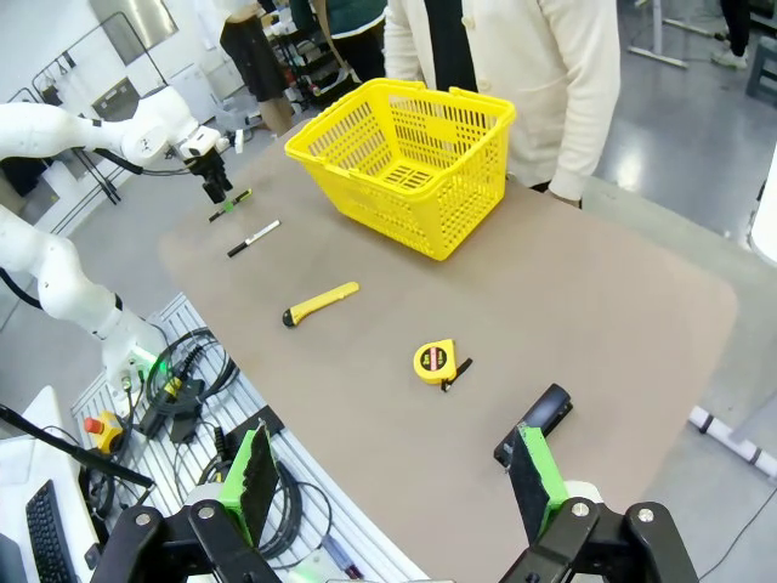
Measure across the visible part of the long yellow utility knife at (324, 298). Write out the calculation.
Real span ≈ 14.2 cm
Opposite edges: (283, 322), (355, 282)
Span in pixels = sqrt((355 - 283)^2 + (322 - 282)^2) = 82 px
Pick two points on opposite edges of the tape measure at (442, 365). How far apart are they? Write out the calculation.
Real span ≈ 6.6 cm
Opposite edges: (423, 346), (455, 378)
Span in pixels = sqrt((455 - 423)^2 + (378 - 346)^2) = 45 px
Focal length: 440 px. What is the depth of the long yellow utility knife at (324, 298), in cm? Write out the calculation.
Distance = focal length * real span / span in pixels = 440 * 14.2 / 82 = 76.2 cm
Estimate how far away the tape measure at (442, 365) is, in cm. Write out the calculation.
Distance = focal length * real span / span in pixels = 440 * 6.6 / 45 = 64.5 cm
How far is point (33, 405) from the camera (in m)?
0.979
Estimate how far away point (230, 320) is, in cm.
81.2
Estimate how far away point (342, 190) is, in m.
0.749
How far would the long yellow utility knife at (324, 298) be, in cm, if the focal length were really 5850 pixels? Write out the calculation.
Distance = focal length * real span / span in pixels = 5850 * 14.2 / 82 = 1013.0 cm
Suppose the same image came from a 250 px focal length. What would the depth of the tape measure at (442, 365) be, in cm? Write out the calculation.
Distance = focal length * real span / span in pixels = 250 * 6.6 / 45 = 36.7 cm
